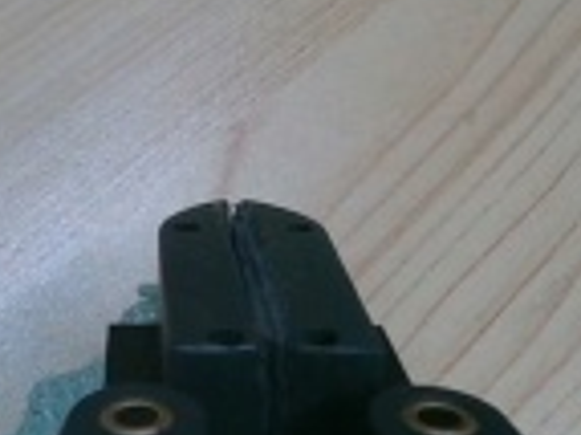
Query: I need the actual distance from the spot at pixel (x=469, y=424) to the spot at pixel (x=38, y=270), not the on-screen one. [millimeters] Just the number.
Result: 72
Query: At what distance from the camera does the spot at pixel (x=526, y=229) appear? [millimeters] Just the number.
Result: 156
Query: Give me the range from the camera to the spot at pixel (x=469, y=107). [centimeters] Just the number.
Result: 16.6
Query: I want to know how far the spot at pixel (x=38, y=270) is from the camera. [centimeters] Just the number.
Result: 12.5
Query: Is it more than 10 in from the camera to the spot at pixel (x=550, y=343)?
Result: nope
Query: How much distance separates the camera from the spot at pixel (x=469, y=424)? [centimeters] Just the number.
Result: 7.6
